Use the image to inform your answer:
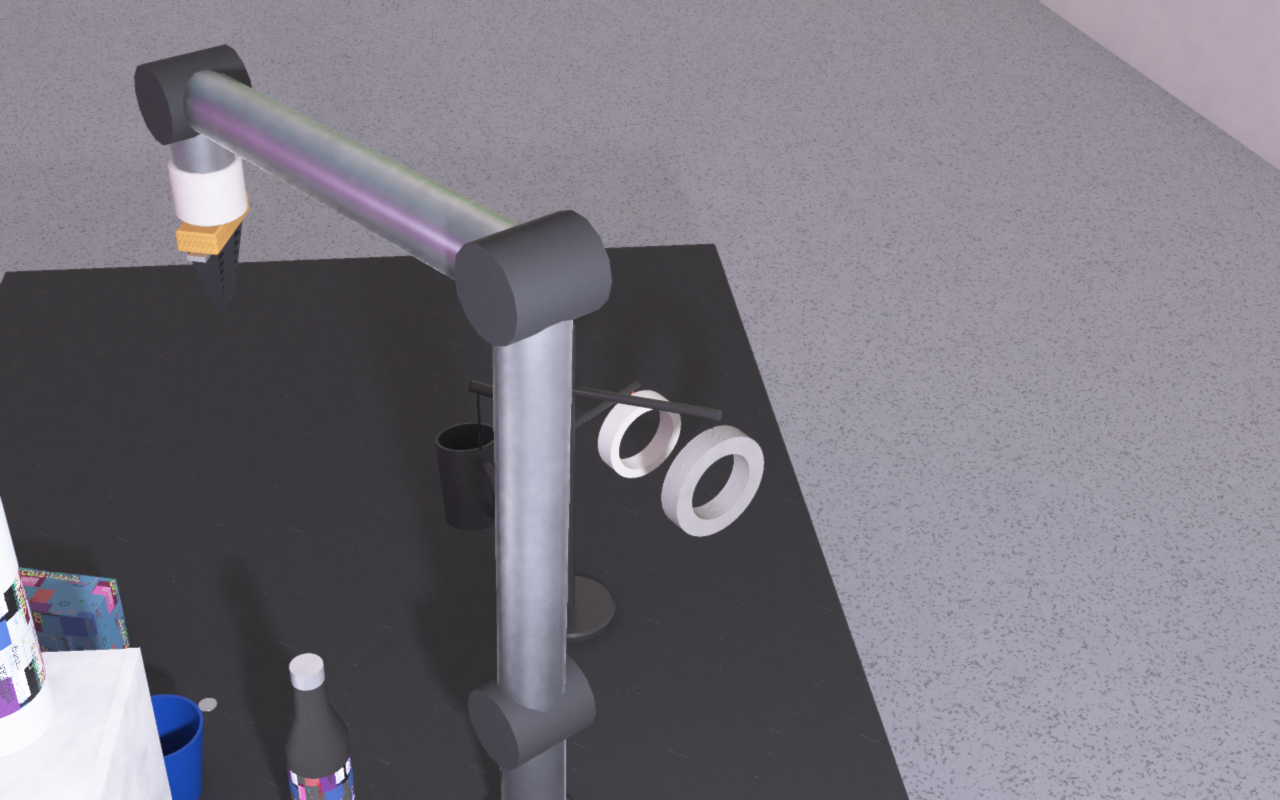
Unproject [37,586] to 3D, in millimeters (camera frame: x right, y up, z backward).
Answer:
(-654, -202, -1680)

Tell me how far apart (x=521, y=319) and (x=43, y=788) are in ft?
1.814

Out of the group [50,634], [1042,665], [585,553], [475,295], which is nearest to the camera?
[475,295]

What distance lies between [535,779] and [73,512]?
83.2cm

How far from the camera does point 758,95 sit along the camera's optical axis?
490.3 centimetres

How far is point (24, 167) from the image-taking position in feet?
14.281

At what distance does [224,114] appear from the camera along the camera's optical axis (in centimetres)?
141.3

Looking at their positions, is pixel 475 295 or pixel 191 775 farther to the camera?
pixel 191 775

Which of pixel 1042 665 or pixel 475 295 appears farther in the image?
pixel 1042 665

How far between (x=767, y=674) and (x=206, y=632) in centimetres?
64.0

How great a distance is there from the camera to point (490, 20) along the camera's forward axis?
17.682 feet

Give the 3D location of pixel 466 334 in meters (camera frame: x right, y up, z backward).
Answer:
(-0.259, 0.098, -2.313)

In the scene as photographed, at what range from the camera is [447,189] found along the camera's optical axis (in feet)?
4.017

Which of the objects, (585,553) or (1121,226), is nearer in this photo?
(585,553)

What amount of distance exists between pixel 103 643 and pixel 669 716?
0.619m

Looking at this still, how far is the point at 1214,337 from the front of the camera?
3.749 meters

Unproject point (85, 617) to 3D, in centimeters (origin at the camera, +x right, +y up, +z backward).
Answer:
(-58.8, -23.1, -164.1)

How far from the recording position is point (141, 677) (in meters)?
1.372

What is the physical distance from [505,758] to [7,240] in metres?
3.108

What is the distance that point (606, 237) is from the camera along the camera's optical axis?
161.20 inches

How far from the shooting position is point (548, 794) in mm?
1437

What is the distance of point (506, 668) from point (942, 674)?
1581 millimetres

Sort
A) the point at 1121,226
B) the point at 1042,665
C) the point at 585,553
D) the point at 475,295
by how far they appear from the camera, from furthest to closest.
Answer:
the point at 1121,226
the point at 1042,665
the point at 585,553
the point at 475,295
